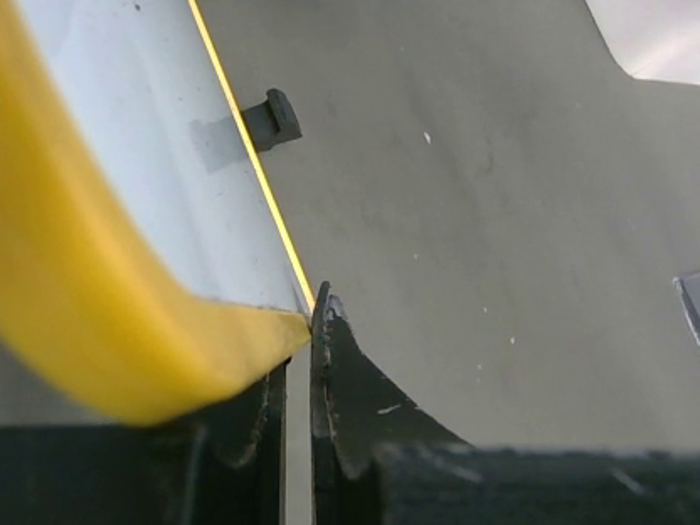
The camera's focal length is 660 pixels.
1. Quick one: depth of point x=500, y=229?
13.5 inches
2. please estimate depth for point x=658, y=125
20.5 inches
3. What depth does the camera see point x=633, y=376 at?
14.7 inches
4. Which object has the greater depth, point x=566, y=364 or point x=307, y=47?
Point x=566, y=364
5. How far does point x=379, y=68 lie from the point of view of this shot?
12.7 inches
6. How far does point x=658, y=125 sit from point x=379, y=488?
21.8 inches
